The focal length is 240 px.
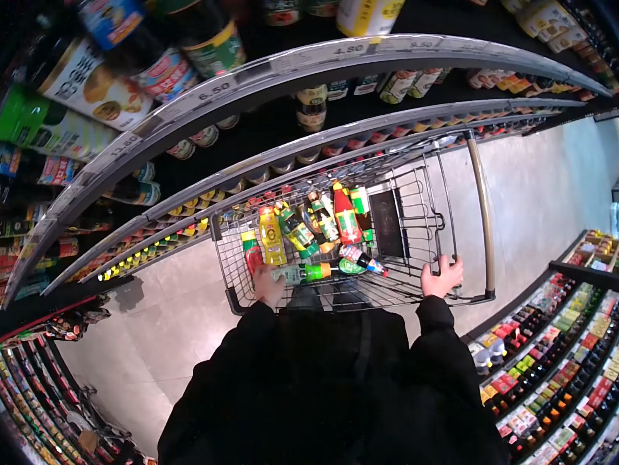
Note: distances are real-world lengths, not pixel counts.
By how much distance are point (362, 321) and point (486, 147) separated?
1.695 metres

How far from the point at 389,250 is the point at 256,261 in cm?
48.9

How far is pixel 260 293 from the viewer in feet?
1.856

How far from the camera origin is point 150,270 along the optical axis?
1.378m

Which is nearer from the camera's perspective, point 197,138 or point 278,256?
point 197,138

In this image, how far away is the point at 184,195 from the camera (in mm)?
517

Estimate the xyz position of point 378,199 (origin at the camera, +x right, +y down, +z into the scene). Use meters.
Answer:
(0.235, -0.113, 0.788)

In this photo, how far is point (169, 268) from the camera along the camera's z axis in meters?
1.372

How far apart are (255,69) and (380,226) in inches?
27.71

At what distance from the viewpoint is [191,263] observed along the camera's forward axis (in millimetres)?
1362

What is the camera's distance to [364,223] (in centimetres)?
87.7

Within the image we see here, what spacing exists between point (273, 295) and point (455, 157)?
142.1cm

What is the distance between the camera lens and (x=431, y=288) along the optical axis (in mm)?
529

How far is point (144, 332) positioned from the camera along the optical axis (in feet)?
4.341

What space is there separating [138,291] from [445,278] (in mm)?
1865

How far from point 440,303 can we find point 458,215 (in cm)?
122.8

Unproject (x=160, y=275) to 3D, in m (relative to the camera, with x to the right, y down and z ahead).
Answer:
(-1.026, 0.282, 1.381)

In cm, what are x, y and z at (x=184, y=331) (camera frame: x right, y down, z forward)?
(-86.6, 66.4, 136.1)

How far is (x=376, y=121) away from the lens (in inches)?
20.31
